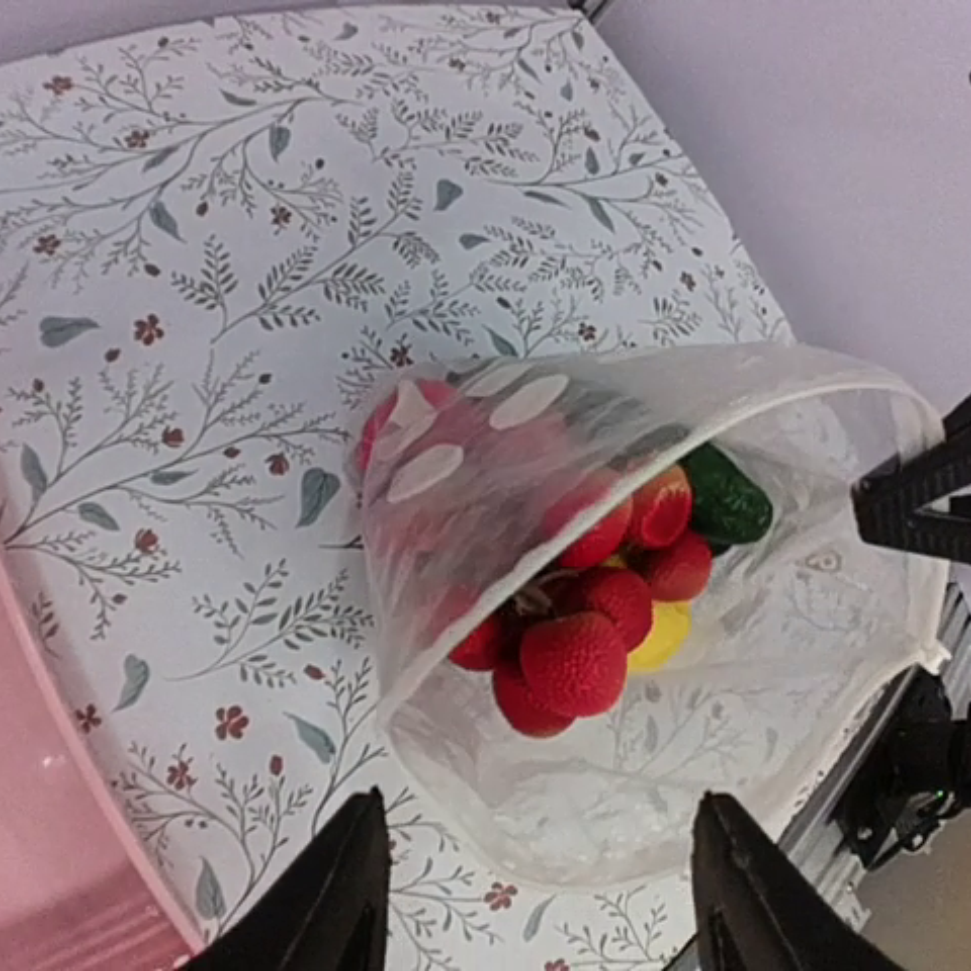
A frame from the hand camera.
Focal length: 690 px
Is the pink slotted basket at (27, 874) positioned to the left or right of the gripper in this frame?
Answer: left
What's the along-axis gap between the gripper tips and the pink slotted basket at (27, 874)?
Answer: approx. 51 millimeters
